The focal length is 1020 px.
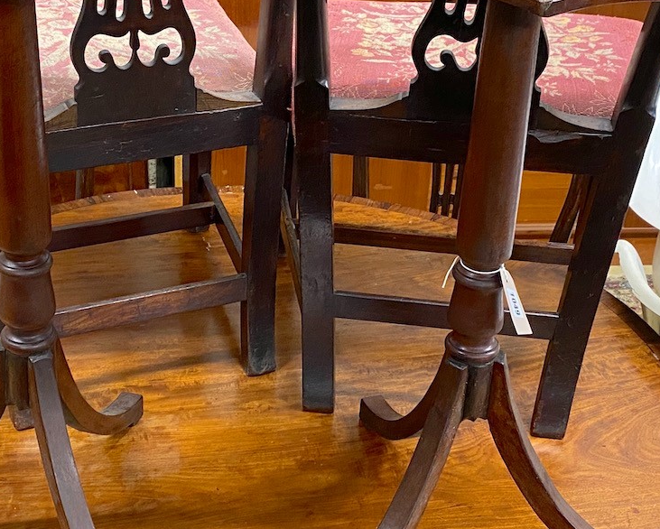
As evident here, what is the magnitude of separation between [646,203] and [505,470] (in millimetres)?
878

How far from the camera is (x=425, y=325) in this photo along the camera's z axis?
1.31 metres

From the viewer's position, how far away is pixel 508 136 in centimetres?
91

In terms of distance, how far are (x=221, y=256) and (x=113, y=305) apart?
0.43m

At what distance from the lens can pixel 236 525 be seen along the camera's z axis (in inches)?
42.5

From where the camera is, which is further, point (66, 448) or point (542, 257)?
point (542, 257)

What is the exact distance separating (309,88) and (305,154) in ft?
0.28

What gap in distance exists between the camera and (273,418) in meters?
1.27

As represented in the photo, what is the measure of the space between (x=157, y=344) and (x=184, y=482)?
30 cm

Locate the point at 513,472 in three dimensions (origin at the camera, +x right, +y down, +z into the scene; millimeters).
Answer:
(183, 209, 1048)

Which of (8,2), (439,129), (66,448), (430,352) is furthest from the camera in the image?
(430,352)

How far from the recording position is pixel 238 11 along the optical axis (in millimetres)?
2547

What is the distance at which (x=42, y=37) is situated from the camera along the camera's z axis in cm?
135

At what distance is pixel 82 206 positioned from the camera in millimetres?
1748

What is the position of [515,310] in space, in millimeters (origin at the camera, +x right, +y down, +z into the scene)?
(178, 45, 1017)

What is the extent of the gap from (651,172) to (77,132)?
1.29 meters

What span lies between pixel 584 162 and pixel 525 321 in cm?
24

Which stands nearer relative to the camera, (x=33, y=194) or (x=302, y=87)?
(x=33, y=194)

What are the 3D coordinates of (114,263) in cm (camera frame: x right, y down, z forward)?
(-35, 0, 161)

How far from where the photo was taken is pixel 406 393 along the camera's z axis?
1336 mm

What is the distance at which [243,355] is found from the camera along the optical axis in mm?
1374

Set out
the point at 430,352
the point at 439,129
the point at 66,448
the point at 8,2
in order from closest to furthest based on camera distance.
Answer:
the point at 8,2 → the point at 66,448 → the point at 439,129 → the point at 430,352
